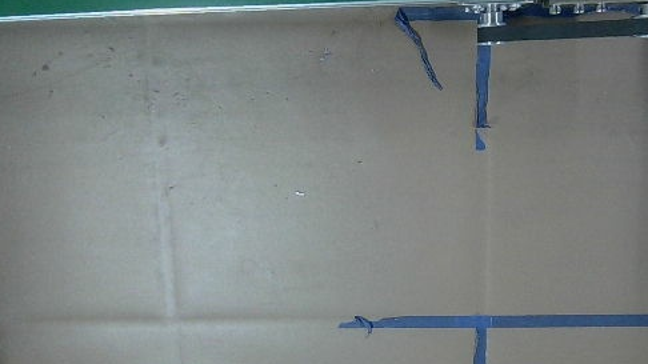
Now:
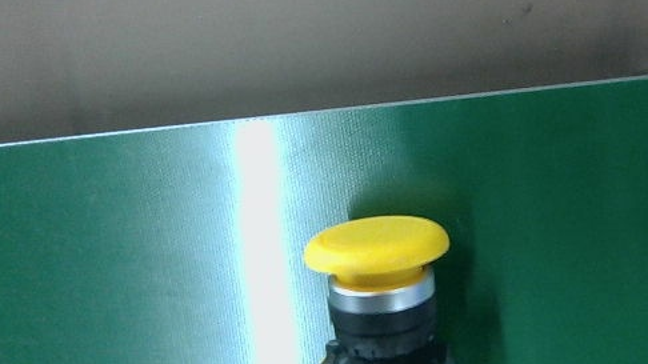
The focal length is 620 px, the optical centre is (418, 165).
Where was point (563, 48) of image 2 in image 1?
out of view
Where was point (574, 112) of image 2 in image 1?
out of view
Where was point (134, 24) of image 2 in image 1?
out of view
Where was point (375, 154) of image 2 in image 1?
out of view
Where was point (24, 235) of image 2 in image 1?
out of view
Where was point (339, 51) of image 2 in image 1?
out of view
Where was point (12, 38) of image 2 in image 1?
out of view
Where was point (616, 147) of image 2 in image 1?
out of view
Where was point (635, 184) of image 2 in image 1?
out of view
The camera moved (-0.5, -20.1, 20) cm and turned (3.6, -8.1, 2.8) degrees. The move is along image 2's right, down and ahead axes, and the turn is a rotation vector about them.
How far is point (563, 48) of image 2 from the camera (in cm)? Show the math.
Same point in image 1: out of view, so can't triangulate
Estimated depth ≈ 24.1 cm
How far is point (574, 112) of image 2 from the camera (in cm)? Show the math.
Same point in image 1: out of view, so can't triangulate
Estimated depth ≈ 17.5 cm
